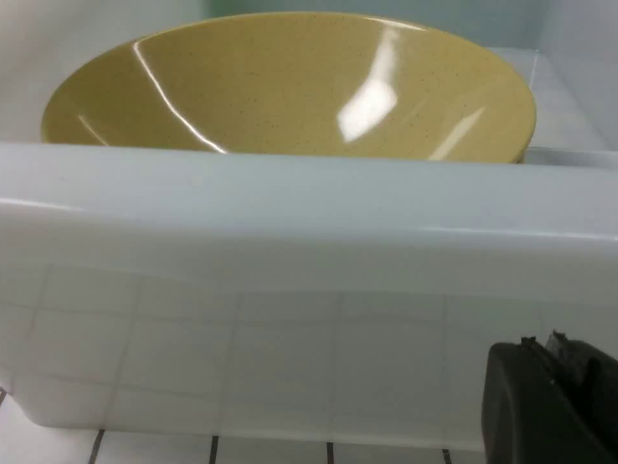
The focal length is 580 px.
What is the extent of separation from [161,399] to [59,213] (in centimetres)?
11.3

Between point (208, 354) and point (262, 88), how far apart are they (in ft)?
0.675

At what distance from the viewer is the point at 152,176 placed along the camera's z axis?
126 mm

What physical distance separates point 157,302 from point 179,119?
0.176 metres

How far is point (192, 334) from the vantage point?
6.91 inches

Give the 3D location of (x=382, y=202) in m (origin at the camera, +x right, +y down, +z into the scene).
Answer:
(0.015, -0.006, 0.120)

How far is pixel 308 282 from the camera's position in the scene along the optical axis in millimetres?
123

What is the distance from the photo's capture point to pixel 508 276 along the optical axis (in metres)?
0.118

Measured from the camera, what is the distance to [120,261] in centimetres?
12.4

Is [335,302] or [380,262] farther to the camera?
[335,302]

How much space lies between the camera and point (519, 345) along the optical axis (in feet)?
0.359

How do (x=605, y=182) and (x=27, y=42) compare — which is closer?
(x=605, y=182)

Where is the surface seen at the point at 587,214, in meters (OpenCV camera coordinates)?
(0.057, -0.003, 0.118)

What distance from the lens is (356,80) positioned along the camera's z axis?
1.147ft

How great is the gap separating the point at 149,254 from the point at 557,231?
0.083 m

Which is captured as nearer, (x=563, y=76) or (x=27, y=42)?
(x=27, y=42)

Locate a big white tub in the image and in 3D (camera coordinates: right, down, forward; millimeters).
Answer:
[316, 213], at (2, -4, 118)

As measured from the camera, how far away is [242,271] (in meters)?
0.122
